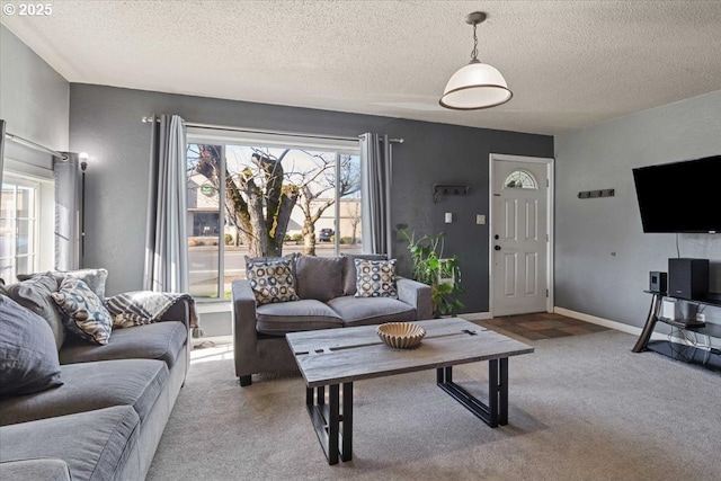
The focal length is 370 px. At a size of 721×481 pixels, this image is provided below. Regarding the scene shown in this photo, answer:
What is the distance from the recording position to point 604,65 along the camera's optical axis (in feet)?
9.38

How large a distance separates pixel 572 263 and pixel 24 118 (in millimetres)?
5672

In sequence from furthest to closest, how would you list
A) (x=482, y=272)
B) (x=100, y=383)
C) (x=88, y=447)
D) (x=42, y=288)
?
(x=482, y=272) → (x=42, y=288) → (x=100, y=383) → (x=88, y=447)

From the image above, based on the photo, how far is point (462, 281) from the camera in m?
4.60

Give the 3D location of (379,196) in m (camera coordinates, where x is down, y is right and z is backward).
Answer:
(-0.48, 0.20, -4.04)

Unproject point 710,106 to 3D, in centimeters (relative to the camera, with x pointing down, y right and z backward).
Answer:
(-123, 321, -342)

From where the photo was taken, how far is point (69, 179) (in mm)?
3031

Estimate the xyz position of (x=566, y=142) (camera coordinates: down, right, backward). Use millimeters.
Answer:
(-1285, 2696, -4887)

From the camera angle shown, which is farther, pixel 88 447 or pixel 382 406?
pixel 382 406

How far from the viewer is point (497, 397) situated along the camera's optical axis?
2172 millimetres

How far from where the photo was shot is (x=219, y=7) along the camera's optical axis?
214 centimetres

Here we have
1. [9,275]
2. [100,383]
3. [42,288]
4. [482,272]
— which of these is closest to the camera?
[100,383]

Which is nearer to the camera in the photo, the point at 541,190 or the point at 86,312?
the point at 86,312

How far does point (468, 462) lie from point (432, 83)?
9.32 ft

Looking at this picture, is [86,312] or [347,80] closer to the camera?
[86,312]

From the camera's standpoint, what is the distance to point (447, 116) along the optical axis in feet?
13.8

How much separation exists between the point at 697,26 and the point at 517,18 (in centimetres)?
114

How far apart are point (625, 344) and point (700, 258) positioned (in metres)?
1.04

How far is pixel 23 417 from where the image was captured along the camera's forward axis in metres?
1.39

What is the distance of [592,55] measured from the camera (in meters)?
2.70

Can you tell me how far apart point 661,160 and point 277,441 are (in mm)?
4391

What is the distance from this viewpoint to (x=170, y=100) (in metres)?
3.51

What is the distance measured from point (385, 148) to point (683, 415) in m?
3.24
